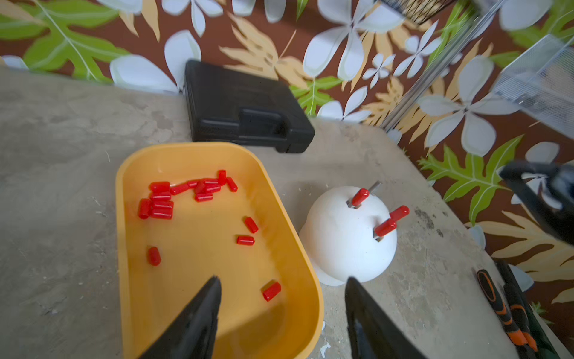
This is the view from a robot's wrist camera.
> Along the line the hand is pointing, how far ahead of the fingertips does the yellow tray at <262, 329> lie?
6.3 cm.
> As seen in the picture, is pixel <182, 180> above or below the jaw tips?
Above.
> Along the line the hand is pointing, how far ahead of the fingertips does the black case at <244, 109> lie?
30.7 cm.
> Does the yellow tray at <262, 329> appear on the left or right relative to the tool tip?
Left.
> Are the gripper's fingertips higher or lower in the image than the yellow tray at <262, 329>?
Higher.
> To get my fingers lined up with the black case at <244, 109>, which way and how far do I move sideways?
7.3 cm to the left.
